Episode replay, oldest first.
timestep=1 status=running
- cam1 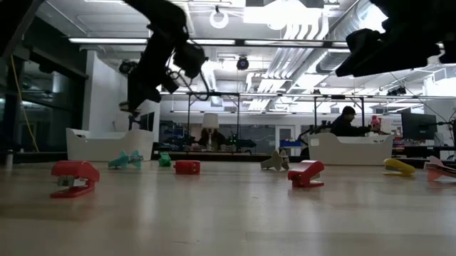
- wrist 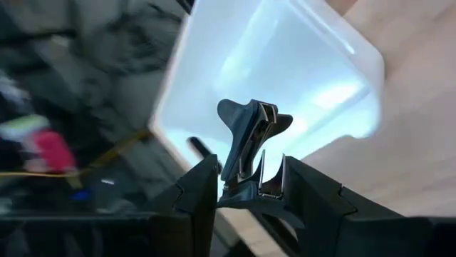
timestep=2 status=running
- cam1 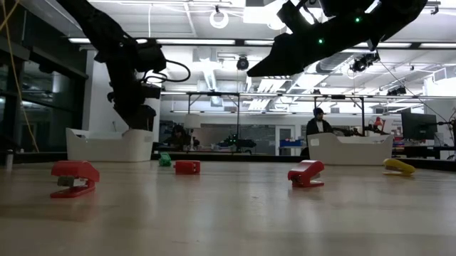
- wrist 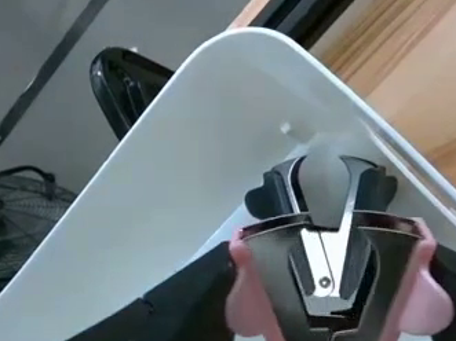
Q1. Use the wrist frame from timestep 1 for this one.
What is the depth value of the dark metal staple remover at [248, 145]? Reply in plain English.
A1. 110 millimetres or so.

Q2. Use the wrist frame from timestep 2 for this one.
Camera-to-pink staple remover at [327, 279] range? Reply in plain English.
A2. 91 millimetres or so.

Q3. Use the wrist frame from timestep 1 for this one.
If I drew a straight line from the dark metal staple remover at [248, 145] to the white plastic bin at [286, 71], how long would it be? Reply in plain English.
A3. That's roughly 142 millimetres.

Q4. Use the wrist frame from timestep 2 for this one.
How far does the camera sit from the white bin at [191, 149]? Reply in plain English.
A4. Roughly 156 millimetres.

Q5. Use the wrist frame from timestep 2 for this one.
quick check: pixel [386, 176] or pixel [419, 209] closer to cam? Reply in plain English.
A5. It's pixel [386, 176].

